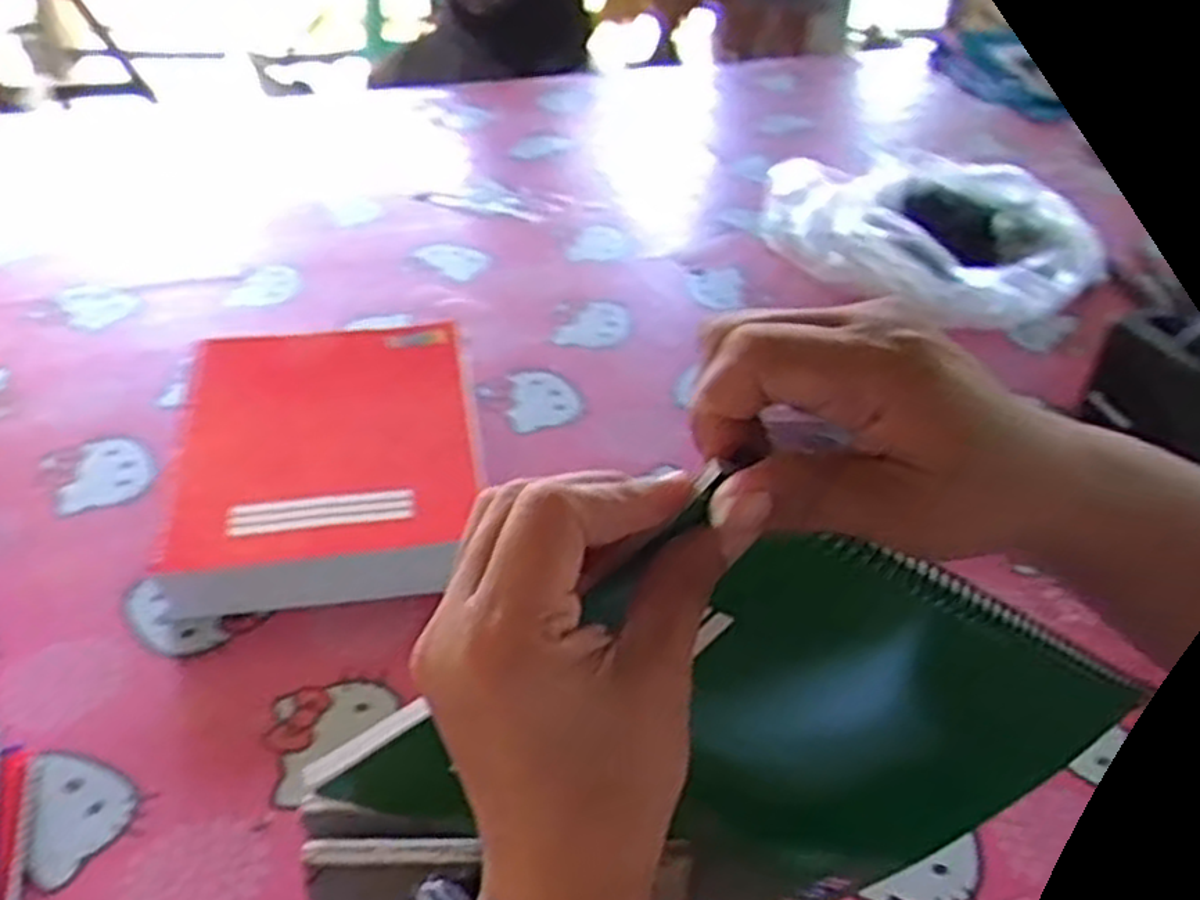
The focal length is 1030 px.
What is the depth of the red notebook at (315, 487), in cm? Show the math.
Edge pixels: (171, 475), (480, 473)
Physical size ≈ 21.7 cm
Size in the image = √((480 - 171)² + (475 - 473)²) = 309 px
Depth = focal length × physical size / size in the image = 1030 × 21.7 / 309 = 72.3 cm
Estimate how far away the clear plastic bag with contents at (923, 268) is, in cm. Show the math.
Edge pixels: (757, 222), (1106, 266)
Physical size ≈ 35.1 cm
Size in the image = √((1106 - 757)² + (266 - 222)²) = 352 px
Depth = focal length × physical size / size in the image = 1030 × 35.1 / 352 = 102.7 cm
